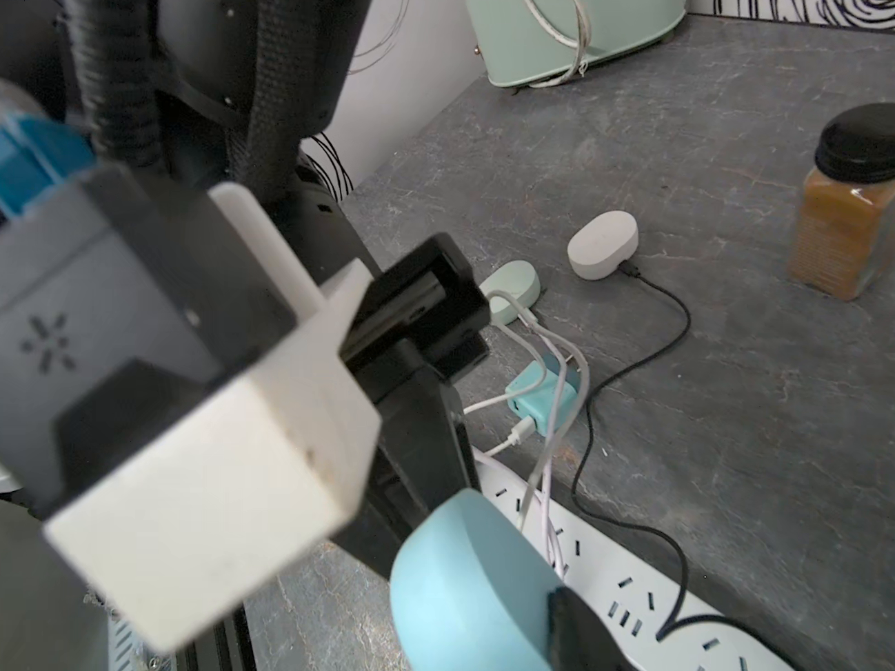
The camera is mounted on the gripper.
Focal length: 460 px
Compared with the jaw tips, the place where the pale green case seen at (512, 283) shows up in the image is higher.
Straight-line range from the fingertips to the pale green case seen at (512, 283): 0.326 metres.
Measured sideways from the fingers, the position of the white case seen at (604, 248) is 0.145 metres to the right.
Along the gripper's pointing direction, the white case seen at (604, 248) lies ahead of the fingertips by 0.351 metres.
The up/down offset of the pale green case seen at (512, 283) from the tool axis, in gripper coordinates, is 0.063 metres down.
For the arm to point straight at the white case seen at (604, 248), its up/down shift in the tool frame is 0.045 metres down.
